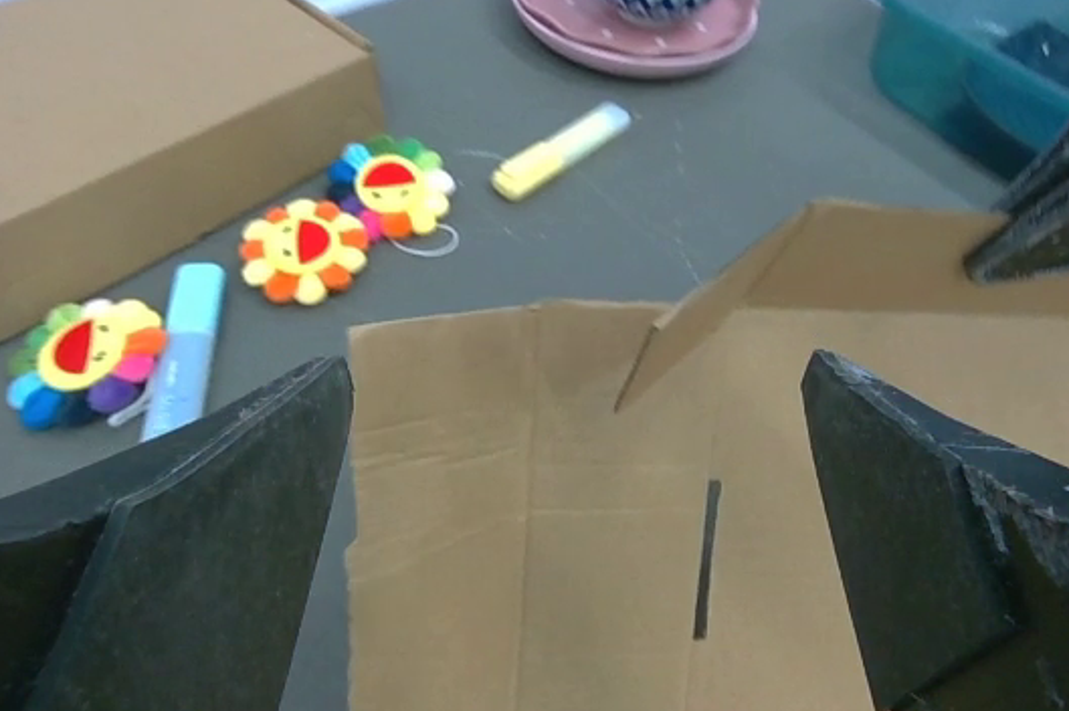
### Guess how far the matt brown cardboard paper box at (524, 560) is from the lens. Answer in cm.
25.3

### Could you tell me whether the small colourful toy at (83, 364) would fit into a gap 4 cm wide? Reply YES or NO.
NO

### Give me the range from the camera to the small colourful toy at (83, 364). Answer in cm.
35.8

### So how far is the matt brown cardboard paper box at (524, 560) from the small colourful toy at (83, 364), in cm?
23.8

